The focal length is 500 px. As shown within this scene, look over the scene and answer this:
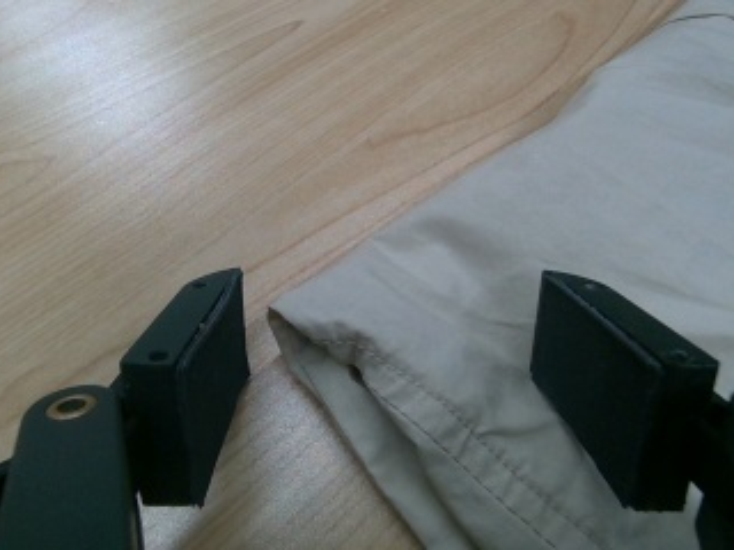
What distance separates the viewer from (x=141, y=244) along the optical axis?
4.68 inches

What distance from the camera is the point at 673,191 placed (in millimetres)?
116

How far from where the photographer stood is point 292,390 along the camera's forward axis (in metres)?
0.097

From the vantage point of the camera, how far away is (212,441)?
0.074m

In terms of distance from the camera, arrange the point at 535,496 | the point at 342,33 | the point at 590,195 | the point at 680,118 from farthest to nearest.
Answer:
the point at 342,33 → the point at 680,118 → the point at 590,195 → the point at 535,496

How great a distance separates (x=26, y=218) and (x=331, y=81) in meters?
0.093

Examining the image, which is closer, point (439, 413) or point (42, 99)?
point (439, 413)

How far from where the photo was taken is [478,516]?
0.079 meters

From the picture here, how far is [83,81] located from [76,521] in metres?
0.144

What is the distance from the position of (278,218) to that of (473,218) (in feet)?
0.160

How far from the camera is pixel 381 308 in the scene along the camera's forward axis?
9.3 centimetres

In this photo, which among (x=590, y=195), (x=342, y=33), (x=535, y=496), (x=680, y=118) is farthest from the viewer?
(x=342, y=33)

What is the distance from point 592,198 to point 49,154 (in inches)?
5.46

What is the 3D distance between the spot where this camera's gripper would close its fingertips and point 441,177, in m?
0.043

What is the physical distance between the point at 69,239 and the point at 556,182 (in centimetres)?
11.6

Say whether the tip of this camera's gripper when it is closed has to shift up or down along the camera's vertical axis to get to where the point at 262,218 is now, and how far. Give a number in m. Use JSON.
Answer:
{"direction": "up", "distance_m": 0.022}

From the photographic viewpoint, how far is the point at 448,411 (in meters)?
0.085

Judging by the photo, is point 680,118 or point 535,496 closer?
point 535,496

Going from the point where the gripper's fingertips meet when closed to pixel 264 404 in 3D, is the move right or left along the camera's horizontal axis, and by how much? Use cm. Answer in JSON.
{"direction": "left", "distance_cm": 2.6}

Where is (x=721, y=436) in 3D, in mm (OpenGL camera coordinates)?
(44, -20, -63)

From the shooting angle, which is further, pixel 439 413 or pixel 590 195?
pixel 590 195

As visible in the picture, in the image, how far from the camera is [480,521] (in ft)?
0.258

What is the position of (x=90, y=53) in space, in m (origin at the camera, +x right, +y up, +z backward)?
(-0.088, 0.071, -0.154)

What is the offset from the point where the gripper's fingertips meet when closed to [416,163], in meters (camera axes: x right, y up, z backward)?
(0.009, 0.038, -0.024)

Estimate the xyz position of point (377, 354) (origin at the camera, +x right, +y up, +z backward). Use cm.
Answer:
(0.2, -1.4, -8.9)

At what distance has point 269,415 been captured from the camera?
0.327 feet

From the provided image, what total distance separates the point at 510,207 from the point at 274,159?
6.5cm
